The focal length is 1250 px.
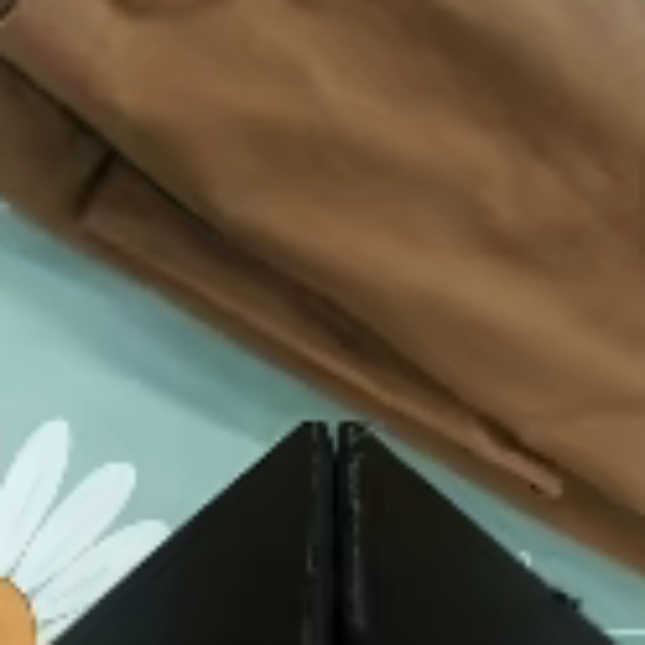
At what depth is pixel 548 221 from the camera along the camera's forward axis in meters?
0.399

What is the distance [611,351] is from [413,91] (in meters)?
0.114

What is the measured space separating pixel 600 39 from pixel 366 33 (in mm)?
75

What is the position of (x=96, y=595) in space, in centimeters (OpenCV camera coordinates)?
(-5.9, 7.1, 33.0)

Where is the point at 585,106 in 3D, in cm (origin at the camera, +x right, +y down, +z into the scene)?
(8.1, -6.6, 38.1)

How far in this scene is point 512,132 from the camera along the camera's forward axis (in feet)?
1.261

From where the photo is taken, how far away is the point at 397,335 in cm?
37.4

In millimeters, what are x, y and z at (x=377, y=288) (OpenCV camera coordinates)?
(16, -10, 364)

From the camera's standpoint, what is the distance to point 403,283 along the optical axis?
0.368m

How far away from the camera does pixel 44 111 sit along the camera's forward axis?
1.081 feet

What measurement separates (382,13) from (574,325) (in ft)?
0.400

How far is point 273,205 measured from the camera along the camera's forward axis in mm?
346

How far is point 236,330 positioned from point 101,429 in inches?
1.96

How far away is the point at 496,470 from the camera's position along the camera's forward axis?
407 mm

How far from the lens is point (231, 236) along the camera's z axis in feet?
1.140

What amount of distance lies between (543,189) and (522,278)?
2.9 centimetres

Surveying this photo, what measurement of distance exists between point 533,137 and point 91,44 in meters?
0.143

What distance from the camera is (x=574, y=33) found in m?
0.373
